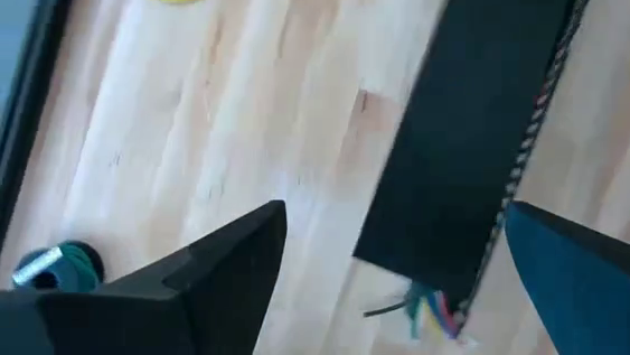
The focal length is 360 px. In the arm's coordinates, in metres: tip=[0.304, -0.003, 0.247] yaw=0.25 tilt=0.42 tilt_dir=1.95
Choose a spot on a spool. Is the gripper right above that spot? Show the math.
Spool: at (63, 269)
Where the gripper would land: (387, 192)
Gap right in the picture ≈ -0.332 m
Gap up in the picture ≈ -0.078 m
Picture right, in the arm's axes = (cos(yaw), sin(yaw)) = (cos(0.25), sin(0.25)) = (0.969, 0.247)
Picture up, in the arm's axes = (-sin(yaw), cos(yaw)) = (-0.247, 0.969)
Move = gap right × picture right + gap up × picture up = -0.332 × (0.969, 0.247) + (-0.078) × (-0.247, 0.969) = (-0.302, -0.158) m
Goal = tip + move = (0.304, -0.003) + (-0.302, -0.158) = (0.002, -0.161) m
Distance to move = √((-0.302)² + (-0.158)²) = 0.341 m
Lined up (within 0.02 m)? 0.341 ≥ 0.02, so no
